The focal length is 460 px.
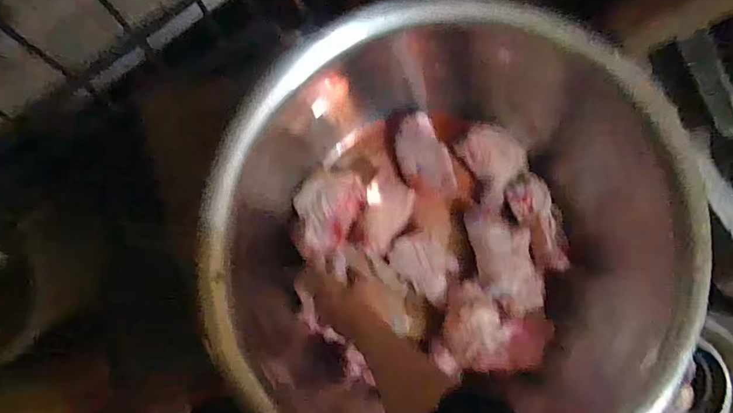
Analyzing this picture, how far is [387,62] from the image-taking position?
2.174ft

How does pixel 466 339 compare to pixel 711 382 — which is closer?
pixel 466 339

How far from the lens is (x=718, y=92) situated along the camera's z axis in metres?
0.716

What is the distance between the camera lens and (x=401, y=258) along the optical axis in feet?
2.169

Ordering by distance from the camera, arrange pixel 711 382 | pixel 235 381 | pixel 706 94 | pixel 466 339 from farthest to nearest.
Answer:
pixel 711 382 → pixel 706 94 → pixel 466 339 → pixel 235 381

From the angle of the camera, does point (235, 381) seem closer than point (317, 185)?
Yes

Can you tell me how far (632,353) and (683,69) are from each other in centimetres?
48.1

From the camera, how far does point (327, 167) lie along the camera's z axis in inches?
27.03

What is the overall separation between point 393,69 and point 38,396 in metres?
0.946

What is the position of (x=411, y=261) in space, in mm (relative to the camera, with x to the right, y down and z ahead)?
(64, 80, 657)

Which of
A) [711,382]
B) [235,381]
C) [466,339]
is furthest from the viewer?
[711,382]

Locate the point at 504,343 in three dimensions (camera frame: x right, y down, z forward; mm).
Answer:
(184, 182, 607)

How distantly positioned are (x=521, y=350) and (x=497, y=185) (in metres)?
0.232

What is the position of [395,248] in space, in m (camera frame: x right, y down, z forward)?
(0.042, 0.062, 0.663)

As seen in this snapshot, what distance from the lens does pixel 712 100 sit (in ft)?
2.413

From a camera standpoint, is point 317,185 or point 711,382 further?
point 711,382

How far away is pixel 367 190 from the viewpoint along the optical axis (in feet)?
2.090

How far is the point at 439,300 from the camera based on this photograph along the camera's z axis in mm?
646

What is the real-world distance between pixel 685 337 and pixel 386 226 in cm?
38.6

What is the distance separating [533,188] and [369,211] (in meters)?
0.239

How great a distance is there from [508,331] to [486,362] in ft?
0.178

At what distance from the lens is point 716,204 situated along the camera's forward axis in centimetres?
84.9

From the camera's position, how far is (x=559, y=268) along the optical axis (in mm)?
640
